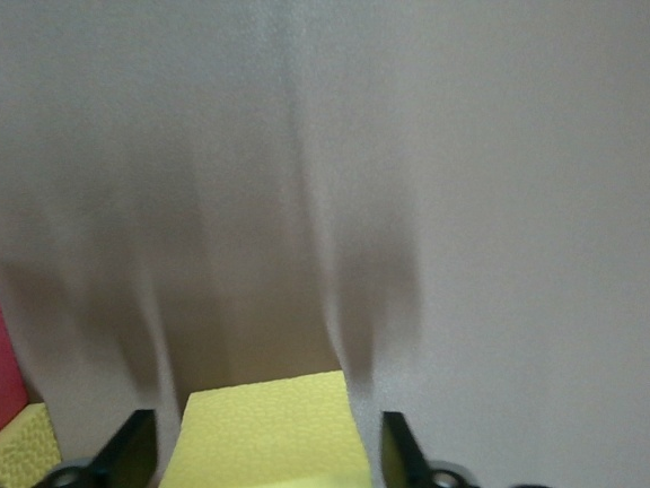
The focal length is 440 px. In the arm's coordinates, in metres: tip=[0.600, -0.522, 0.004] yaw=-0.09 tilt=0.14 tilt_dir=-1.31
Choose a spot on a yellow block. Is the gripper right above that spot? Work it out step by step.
Yellow block: at (268, 465)
Spot straight below the gripper: (268, 429)
Offset right in the picture ≈ 0.001 m
Offset up in the picture ≈ 0.020 m (measured in the arm's xy plane; from this camera angle, the point appears below the landing spot)
Picture right, in the arm's axes = (cos(yaw), sin(yaw)) = (cos(-0.09), sin(-0.09)) = (0.996, -0.090)
Picture up, in the arm's axes = (-sin(yaw), cos(yaw)) = (0.090, 0.996)
Move = offset right × picture right + offset up × picture up = 0.001 × (0.996, -0.090) + 0.020 × (0.090, 0.996) = (0.003, 0.020) m
Goal = tip + move = (0.600, -0.522) + (0.003, 0.020) = (0.603, -0.502) m
Distance to move = √(0.003² + 0.020²) = 0.02022 m
Lined up (within 0.02 m)? 0.02022 ≥ 0.02, so no
